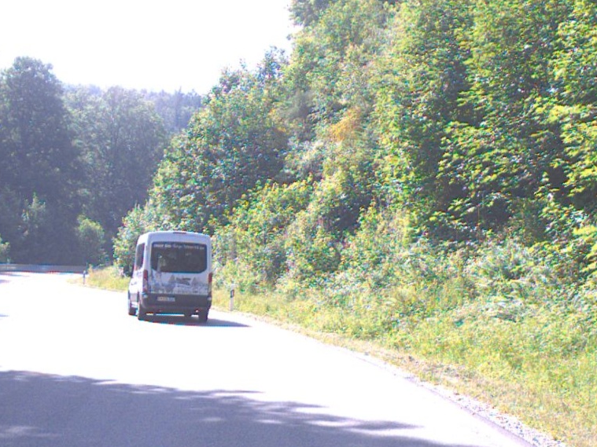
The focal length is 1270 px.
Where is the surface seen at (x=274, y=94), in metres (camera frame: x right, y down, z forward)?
(-1.48, -7.64, 79.41)

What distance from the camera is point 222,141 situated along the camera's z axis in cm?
7410

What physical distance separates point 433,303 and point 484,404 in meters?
17.0

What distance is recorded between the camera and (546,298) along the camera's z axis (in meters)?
25.4

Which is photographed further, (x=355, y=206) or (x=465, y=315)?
(x=355, y=206)

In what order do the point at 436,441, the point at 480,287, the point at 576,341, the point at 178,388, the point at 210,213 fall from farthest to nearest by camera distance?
the point at 210,213 → the point at 480,287 → the point at 576,341 → the point at 178,388 → the point at 436,441

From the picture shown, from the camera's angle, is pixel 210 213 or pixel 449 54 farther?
pixel 210 213

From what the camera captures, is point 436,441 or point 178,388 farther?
point 178,388

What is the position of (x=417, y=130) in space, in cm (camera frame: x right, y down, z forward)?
(357, -267, 3810)

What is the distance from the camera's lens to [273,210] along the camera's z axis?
58.9 metres

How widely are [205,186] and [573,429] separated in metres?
65.3

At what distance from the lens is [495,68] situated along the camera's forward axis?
3274 cm

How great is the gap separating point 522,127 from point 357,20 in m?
45.7

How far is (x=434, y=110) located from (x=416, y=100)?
5.60 ft

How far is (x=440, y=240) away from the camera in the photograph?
36772 mm

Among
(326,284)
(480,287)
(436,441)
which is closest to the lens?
(436,441)

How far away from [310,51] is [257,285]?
97.5ft

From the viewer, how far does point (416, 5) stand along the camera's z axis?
41157mm

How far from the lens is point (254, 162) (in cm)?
7610

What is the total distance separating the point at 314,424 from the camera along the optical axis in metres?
12.7

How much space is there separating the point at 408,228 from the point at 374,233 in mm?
1084

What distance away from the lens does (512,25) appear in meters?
32.3

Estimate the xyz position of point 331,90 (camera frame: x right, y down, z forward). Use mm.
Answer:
(1941, -7343, 74069)
